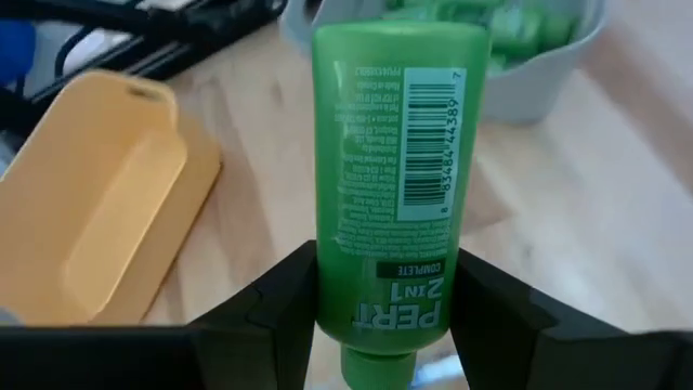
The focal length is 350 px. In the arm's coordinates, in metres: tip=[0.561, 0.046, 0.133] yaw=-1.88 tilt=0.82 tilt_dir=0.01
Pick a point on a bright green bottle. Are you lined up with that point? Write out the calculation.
Bright green bottle: at (395, 141)
Where the gripper would land if it went straight down: (381, 256)
Error right in the image ≈ 0.013 m
Error up in the image ≈ 0.014 m
Image right, in the arm's axes = (cos(yaw), sin(yaw)) = (cos(-1.88), sin(-1.88)) = (-0.304, -0.953)
Image up, in the arm's axes = (-sin(yaw), cos(yaw)) = (0.953, -0.304)
Move = error right · image right + error up · image up = 0.013 · (-0.304, -0.953) + 0.014 · (0.953, -0.304) = (0.009, -0.017) m
New position = tip + move = (0.561, 0.046) + (0.009, -0.017) = (0.570, 0.029) m
Length of the move = √(0.009² + (-0.017)²) = 0.019 m
Lined up (within 0.02 m)? 0.019 < 0.02, so yes
